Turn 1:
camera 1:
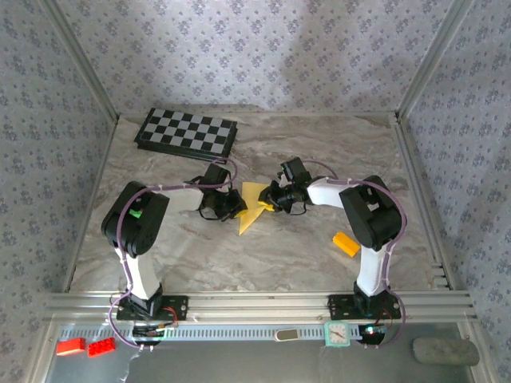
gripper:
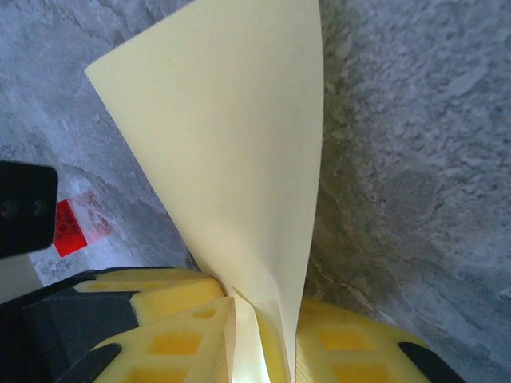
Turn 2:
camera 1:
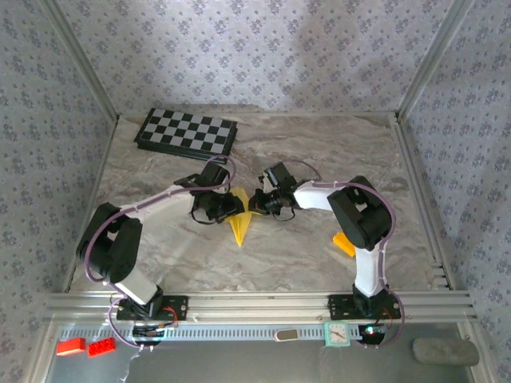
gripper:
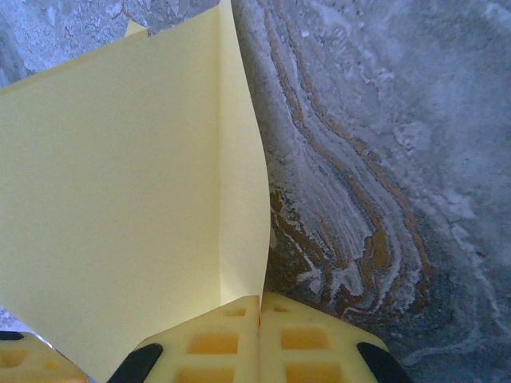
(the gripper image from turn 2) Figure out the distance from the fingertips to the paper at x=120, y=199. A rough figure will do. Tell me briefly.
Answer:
Distance from the fingertips to the paper at x=120, y=199: 2 inches.
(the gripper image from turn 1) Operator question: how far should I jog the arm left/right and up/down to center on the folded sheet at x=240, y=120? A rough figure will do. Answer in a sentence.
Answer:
For a straight-on approach to the folded sheet at x=240, y=120, shift the end effector 0 inches left and 2 inches up.
